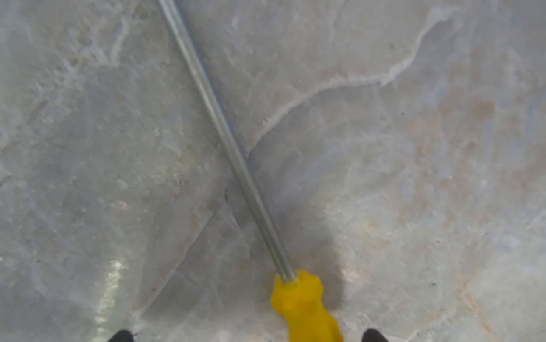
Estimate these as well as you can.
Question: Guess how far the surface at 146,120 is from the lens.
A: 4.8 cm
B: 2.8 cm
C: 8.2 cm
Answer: C

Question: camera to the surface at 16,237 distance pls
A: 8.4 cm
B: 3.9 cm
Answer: A

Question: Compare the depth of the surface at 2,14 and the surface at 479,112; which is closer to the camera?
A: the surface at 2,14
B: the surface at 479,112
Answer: A

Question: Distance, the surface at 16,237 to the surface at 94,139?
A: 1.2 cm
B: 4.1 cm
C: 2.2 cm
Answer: B

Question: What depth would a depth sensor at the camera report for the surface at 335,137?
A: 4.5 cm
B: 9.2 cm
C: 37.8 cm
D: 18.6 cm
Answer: B

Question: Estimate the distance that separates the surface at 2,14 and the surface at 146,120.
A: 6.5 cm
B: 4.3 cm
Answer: B

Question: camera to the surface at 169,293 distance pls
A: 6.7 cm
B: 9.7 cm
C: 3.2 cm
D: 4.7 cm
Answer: B

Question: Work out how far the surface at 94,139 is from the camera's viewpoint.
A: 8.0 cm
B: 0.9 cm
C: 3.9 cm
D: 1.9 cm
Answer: A

